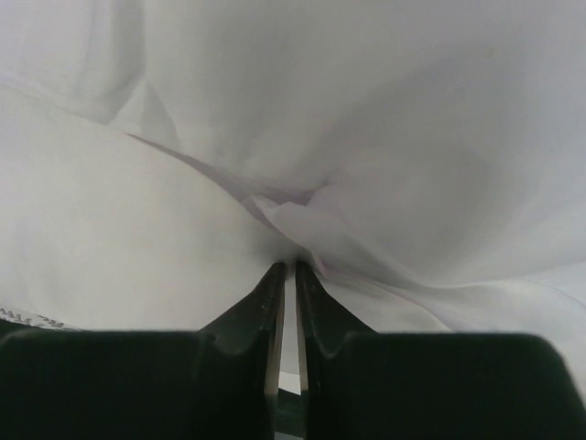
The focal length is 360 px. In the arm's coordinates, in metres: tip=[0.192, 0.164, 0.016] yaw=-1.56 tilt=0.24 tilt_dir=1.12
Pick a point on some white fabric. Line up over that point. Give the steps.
White fabric: pixel (406, 137)
Spot straight below the gripper: (290, 270)
Error right in the picture ≈ 0.033 m
Error up in the picture ≈ 0.068 m
Picture right, in the arm's axes = (cos(yaw), sin(yaw)) = (cos(-1.56), sin(-1.56)) = (0.011, -1.000)
Picture up, in the arm's axes = (-sin(yaw), cos(yaw)) = (1.000, 0.011)
Move = error right × picture right + error up × picture up = 0.033 × (0.011, -1.000) + 0.068 × (1.000, 0.011) = (0.068, -0.032) m
New position = tip + move = (0.192, 0.164) + (0.068, -0.032) = (0.260, 0.132) m
Length of the move = √(0.068² + (-0.032)²) = 0.075 m
Already lined up (within 0.02 m)? 0.075 ≥ 0.02, so no
